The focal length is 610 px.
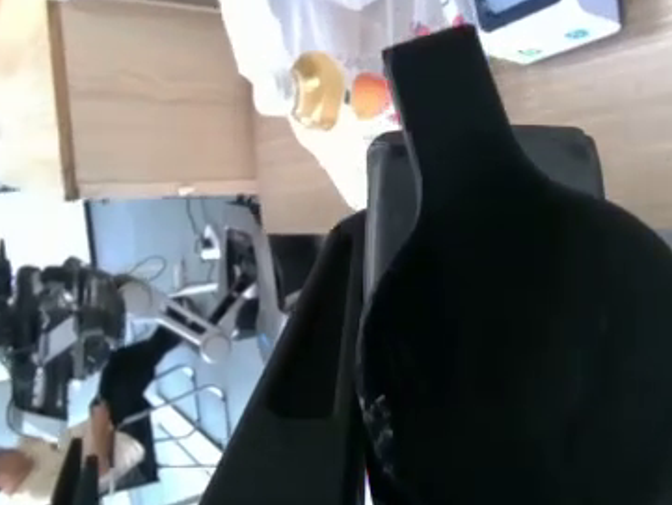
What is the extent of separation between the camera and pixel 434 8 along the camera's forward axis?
57.4 cm

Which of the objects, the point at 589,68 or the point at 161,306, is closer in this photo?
the point at 589,68

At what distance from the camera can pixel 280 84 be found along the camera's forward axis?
507 mm

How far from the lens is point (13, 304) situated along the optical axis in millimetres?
1902

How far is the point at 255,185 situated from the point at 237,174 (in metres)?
0.035

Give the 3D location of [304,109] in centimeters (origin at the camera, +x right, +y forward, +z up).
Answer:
(-2.5, 51.6, 11.9)

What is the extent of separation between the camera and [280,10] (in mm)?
645

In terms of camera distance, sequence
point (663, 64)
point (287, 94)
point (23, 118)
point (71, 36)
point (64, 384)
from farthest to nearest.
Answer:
point (64, 384) → point (23, 118) → point (71, 36) → point (287, 94) → point (663, 64)

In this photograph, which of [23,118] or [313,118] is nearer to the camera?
[313,118]

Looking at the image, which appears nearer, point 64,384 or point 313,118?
point 313,118

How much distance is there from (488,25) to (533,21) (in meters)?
0.039

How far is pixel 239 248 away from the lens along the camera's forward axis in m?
2.365

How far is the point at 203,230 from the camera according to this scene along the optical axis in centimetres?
308.5

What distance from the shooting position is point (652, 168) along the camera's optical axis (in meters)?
0.391

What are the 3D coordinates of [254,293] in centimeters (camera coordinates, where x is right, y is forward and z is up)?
(-28.7, 224.9, -14.6)

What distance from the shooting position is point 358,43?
67.7 centimetres

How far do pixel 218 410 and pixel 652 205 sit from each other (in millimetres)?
3018

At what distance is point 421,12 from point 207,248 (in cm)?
258.1

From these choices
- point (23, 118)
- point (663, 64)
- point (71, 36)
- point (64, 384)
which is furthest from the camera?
point (64, 384)

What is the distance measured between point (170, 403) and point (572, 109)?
3.328m

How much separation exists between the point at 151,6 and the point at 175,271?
254.9 centimetres

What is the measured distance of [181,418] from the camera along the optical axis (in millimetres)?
3574

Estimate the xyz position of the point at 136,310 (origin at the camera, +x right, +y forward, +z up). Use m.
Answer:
(-0.623, 2.024, -0.183)
